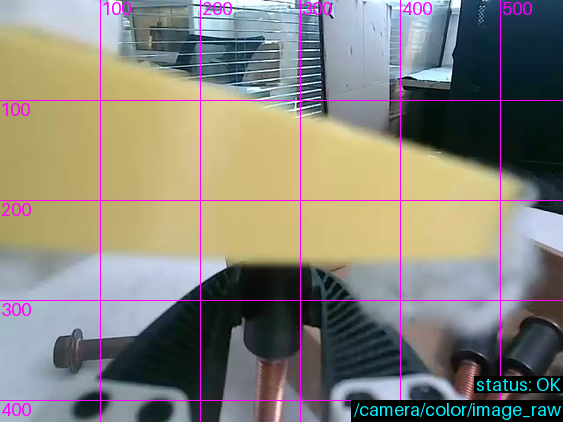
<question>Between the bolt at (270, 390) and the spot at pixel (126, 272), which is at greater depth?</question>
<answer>The spot at pixel (126, 272) is the farther one.</answer>
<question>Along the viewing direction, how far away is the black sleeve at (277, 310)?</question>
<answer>It's roughly 0.116 meters from the lens.</answer>
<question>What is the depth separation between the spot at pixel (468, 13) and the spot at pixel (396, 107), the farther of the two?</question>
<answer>0.830 meters, approximately.</answer>
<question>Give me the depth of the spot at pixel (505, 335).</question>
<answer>0.220 meters from the camera.</answer>
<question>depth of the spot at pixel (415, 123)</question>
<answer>1.580 meters, roughly.</answer>
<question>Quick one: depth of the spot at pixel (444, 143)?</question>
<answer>Maybe 0.739 meters.</answer>
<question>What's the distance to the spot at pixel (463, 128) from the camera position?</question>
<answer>It's about 0.706 meters away.</answer>
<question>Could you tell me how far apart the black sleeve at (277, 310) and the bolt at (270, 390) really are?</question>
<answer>Around 0.036 meters.</answer>
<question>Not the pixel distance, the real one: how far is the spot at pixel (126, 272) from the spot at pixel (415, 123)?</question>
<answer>Roughly 1.501 meters.</answer>
